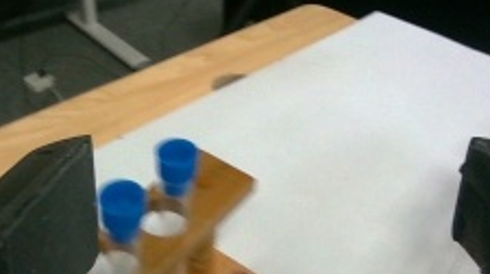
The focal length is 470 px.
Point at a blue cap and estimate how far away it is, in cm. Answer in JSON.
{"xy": [123, 196], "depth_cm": 16.1}
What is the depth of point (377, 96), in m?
0.452
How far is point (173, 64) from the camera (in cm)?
50.8
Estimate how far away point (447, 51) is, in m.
0.538
